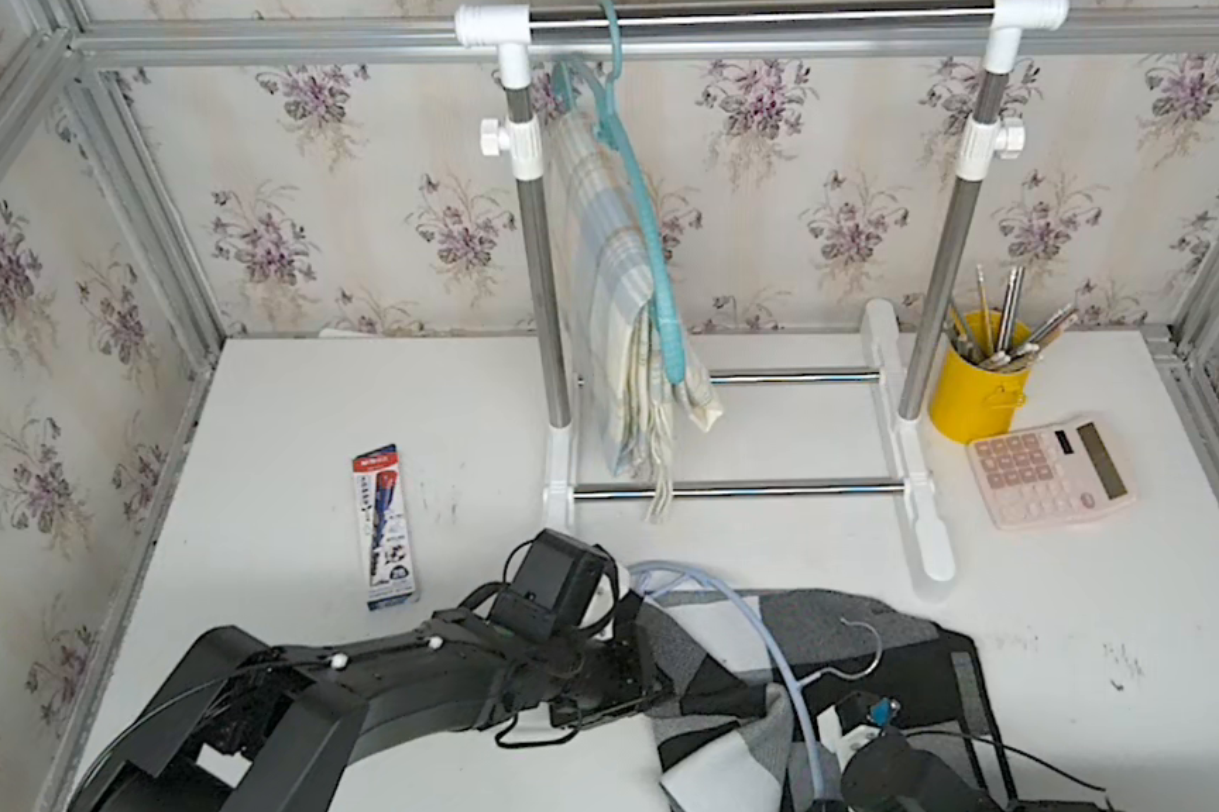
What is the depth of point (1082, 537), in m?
1.051
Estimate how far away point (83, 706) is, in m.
0.976
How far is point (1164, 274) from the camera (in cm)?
122.4
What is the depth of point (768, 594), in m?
0.993
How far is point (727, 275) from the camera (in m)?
1.211
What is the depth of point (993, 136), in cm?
81.9
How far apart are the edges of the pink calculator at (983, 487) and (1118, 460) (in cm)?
14.2
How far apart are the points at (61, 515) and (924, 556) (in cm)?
82.1
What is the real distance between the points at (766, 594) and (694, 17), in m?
0.527
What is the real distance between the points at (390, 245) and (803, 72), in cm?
50.1
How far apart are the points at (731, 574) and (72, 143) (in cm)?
76.7
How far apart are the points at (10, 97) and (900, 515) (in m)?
0.889
